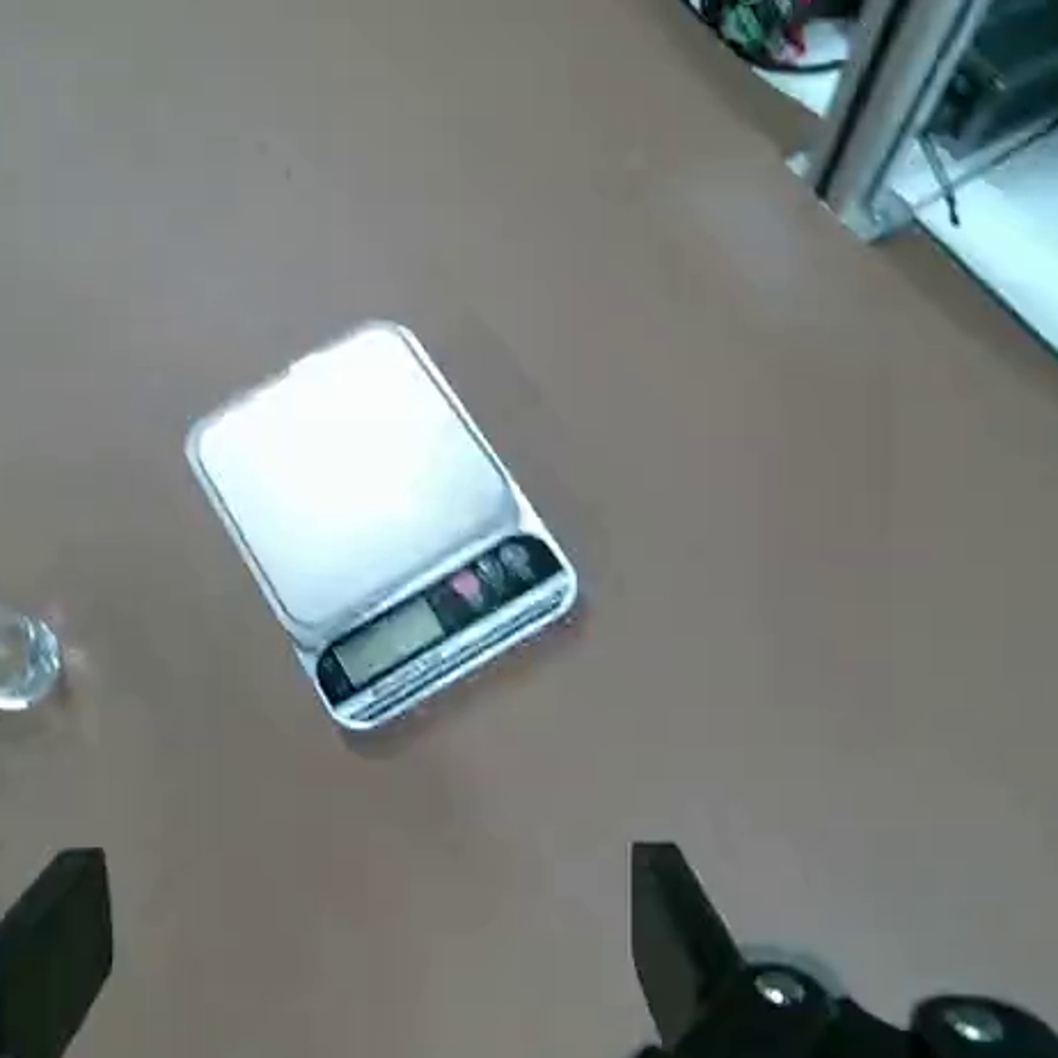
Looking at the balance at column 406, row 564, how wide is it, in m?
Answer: 0.143
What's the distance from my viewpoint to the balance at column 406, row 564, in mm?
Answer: 465
